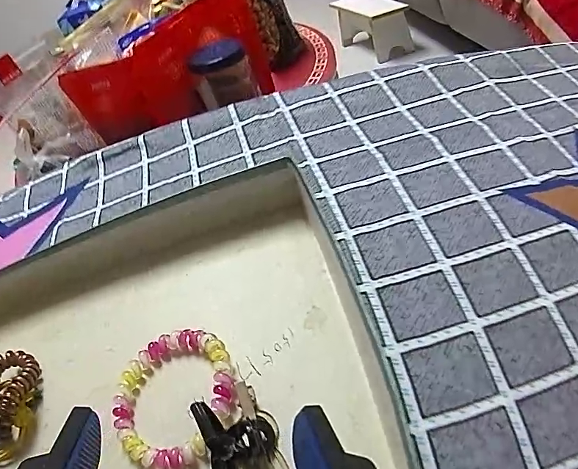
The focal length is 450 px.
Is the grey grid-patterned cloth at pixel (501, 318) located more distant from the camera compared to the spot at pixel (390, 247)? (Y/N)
N

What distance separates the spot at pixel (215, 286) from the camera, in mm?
247 mm

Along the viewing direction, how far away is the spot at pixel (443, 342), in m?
0.197 m

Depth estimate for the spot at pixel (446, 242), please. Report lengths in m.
0.237 m

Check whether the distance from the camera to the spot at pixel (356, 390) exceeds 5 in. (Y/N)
Y

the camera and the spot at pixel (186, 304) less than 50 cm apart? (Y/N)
Y

